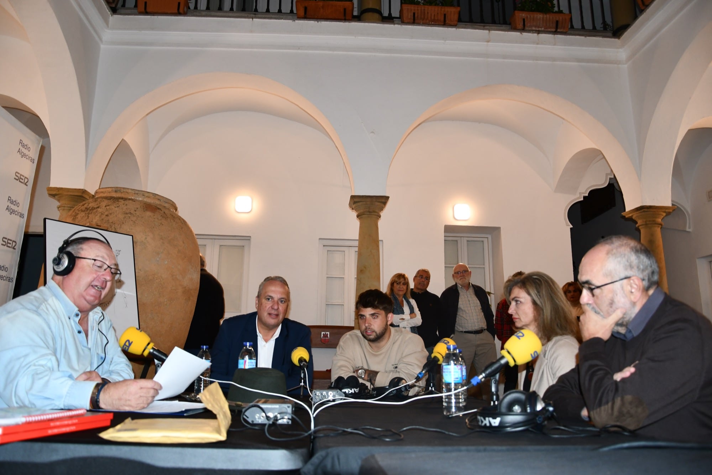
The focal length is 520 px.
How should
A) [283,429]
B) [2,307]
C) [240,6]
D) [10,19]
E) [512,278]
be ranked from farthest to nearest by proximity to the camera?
[240,6]
[10,19]
[512,278]
[2,307]
[283,429]

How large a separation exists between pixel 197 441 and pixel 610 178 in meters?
8.90

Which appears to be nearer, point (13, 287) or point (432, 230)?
point (13, 287)

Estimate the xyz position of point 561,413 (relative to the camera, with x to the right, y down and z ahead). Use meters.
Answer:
(0.67, 0.58, 1.69)

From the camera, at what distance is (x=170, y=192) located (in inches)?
301

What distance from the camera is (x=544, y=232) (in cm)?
796

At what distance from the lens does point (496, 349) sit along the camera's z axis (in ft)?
24.5

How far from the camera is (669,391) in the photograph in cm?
140

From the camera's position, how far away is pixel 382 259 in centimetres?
771

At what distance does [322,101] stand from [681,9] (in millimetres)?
3708

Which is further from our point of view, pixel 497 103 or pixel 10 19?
pixel 497 103

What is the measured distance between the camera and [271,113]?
7.98 metres

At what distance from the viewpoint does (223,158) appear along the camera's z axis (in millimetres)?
7883

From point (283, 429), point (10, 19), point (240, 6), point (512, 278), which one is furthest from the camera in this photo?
point (240, 6)

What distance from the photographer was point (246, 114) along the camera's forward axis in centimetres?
804

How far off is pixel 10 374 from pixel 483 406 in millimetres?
1665

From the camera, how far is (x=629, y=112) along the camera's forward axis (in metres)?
5.86

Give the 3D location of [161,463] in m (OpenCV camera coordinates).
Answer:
(-0.40, 0.46, 1.06)

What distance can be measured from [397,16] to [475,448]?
7.92 m

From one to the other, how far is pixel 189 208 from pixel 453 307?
4.13 meters

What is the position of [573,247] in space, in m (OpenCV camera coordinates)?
(4.89, 0.22, 11.63)

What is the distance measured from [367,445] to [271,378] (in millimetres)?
782

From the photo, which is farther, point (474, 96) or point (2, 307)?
point (474, 96)
